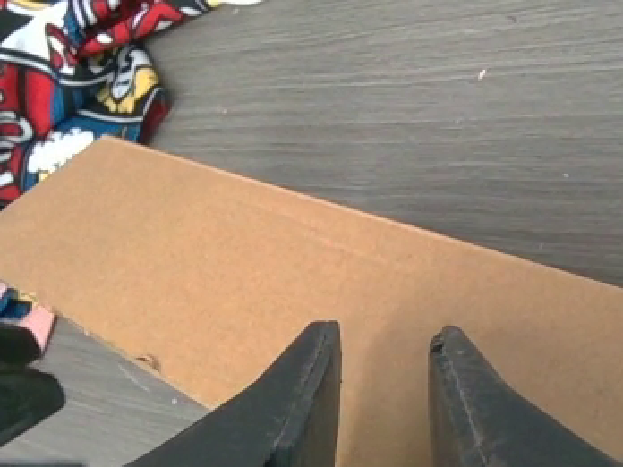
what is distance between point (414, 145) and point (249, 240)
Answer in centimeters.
Roughly 23.6 centimeters.

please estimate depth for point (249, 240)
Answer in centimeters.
Roughly 19.9 centimeters.

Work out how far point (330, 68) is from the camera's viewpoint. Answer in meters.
Roughly 0.468 meters.

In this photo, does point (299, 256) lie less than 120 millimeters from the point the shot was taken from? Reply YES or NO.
NO.

